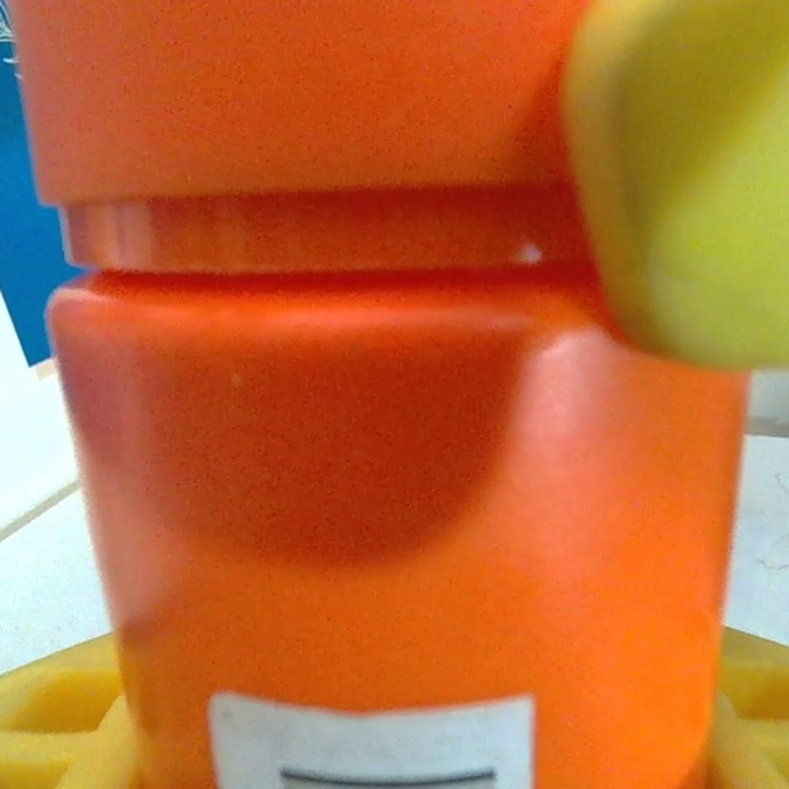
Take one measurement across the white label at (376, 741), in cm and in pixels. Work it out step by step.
Actual span ≈ 2.7 cm
Endpoints: (212, 741), (531, 741)
Apparent span = 531 - 212 = 319 px
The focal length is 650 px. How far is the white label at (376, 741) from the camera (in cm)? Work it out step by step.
Depth = focal length * actual span / apparent span = 650 * 2.7 / 319 = 5.5 cm
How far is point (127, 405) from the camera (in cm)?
4.9
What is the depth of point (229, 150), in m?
0.044
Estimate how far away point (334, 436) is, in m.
0.045
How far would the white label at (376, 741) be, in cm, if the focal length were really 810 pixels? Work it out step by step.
Depth = focal length * actual span / apparent span = 810 * 2.7 / 319 = 6.9 cm
